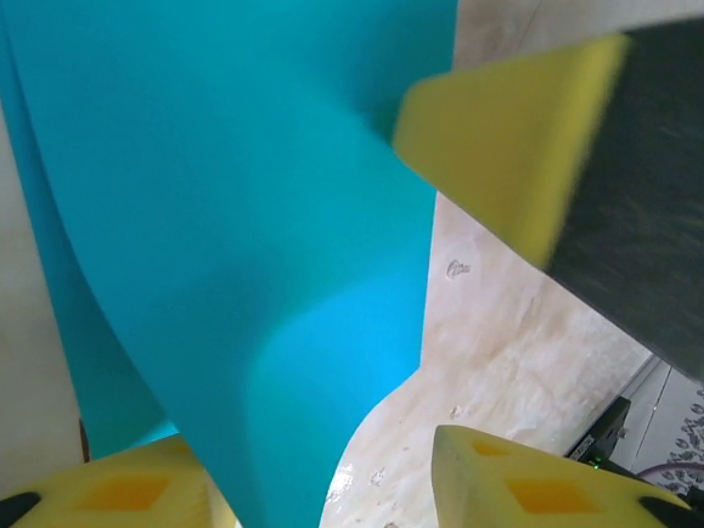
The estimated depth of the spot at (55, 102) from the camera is 66 millimeters.
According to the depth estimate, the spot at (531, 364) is 243 millimeters from the camera.
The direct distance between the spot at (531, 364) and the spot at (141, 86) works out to 223 millimeters.
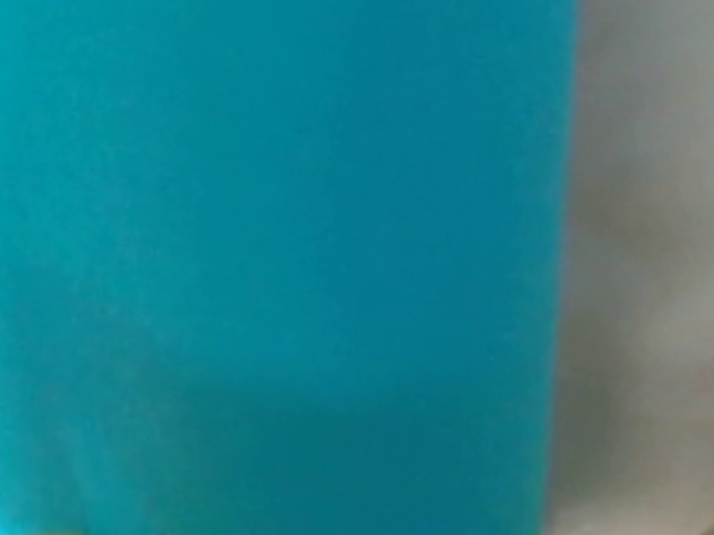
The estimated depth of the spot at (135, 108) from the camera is 73 millimeters.
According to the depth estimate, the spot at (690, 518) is 81 millimeters from the camera.
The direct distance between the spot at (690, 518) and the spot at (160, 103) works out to 54 millimeters.
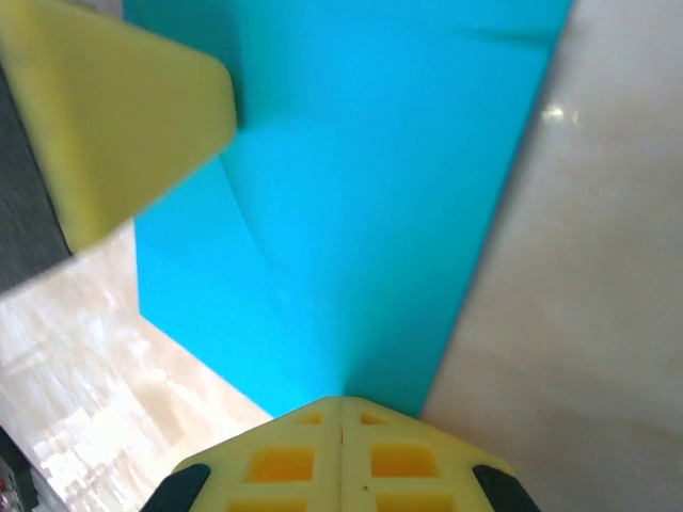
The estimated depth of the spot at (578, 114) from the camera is 53 millimeters.
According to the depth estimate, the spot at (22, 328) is 213 millimeters from the camera.
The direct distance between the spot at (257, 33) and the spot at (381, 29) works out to 26 millimeters.
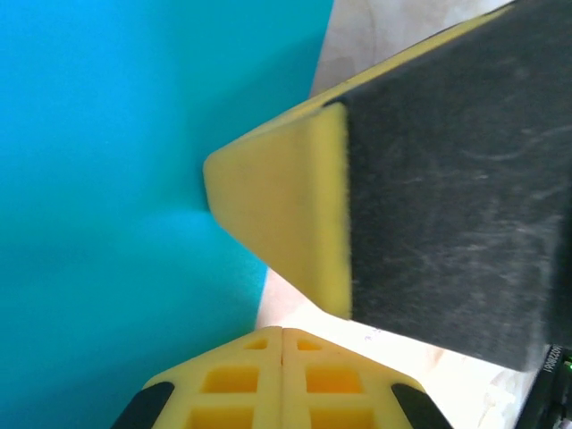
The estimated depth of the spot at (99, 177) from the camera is 67 millimeters.
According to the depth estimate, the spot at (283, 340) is 82 millimeters from the camera.
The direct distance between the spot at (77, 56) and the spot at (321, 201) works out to 52 millimeters.
